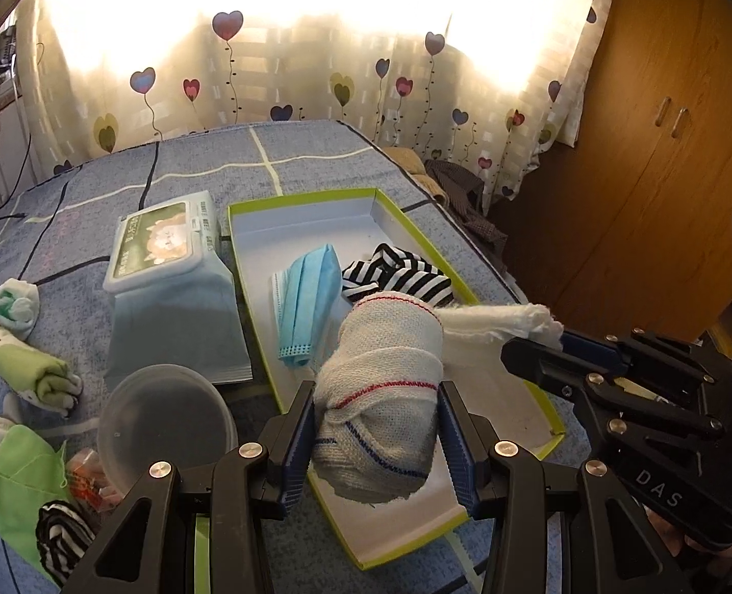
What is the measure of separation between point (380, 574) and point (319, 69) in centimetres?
72.7

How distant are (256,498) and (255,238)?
244 millimetres

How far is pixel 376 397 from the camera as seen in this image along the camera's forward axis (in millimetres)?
91

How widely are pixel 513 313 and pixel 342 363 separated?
3.26 inches

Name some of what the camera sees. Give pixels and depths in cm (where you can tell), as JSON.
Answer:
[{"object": "wipes pack", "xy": [165, 246], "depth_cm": 15.5}, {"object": "green-rimmed box", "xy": [254, 274], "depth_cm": 24.4}, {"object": "green cloth", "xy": [15, 473]}, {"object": "rolled white cloth", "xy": [384, 376], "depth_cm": 9.8}, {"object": "striped garment", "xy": [402, 274], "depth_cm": 22.5}, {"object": "clear plastic tub", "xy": [168, 422]}]

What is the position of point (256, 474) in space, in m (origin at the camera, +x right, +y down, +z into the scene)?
(-0.029, 0.046, 0.070)

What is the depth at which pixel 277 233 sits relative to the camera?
281 mm

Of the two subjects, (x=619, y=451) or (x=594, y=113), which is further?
(x=594, y=113)

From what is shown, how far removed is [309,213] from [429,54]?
2.011 ft

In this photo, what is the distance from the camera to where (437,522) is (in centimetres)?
14.1

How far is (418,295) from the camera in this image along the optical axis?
0.220 meters

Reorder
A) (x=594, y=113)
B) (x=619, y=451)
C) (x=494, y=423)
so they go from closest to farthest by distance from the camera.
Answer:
1. (x=619, y=451)
2. (x=494, y=423)
3. (x=594, y=113)

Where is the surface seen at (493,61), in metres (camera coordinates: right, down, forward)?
(0.316, -0.607, 0.583)

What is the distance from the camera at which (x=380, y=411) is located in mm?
90

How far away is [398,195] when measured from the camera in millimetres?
354

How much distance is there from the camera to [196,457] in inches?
4.13

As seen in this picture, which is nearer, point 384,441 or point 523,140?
point 384,441

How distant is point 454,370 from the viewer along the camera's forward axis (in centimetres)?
21.7
